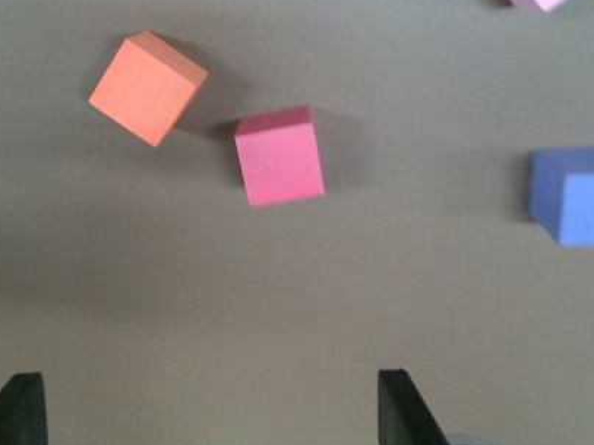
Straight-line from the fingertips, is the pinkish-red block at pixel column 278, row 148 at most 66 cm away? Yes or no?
yes

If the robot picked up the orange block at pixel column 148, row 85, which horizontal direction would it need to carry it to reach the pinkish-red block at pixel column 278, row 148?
right

